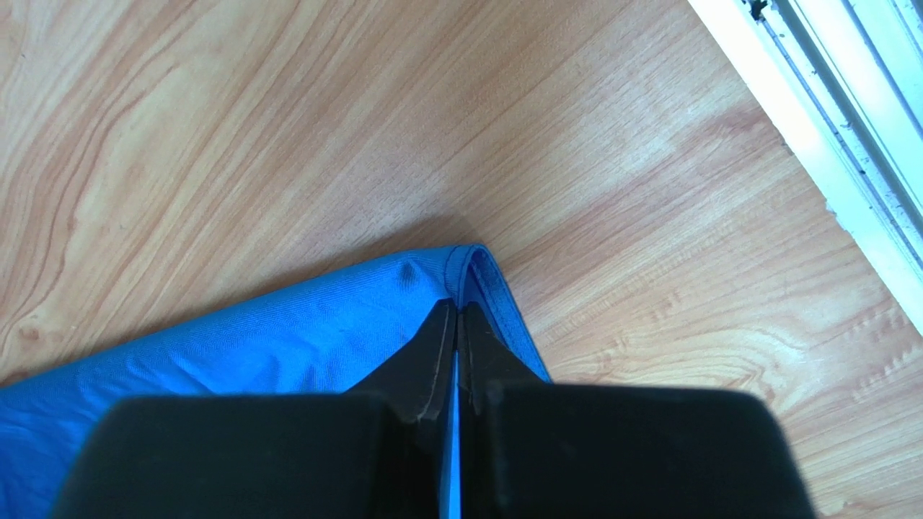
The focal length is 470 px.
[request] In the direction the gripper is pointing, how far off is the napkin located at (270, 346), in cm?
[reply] roughly 0.9 cm
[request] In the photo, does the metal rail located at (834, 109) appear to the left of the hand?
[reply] nope
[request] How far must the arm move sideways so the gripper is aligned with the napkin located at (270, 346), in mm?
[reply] 74 mm left
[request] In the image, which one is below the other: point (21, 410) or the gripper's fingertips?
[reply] point (21, 410)
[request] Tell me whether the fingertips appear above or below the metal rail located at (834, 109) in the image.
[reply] below
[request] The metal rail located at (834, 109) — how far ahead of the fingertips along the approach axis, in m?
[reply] roughly 0.030 m
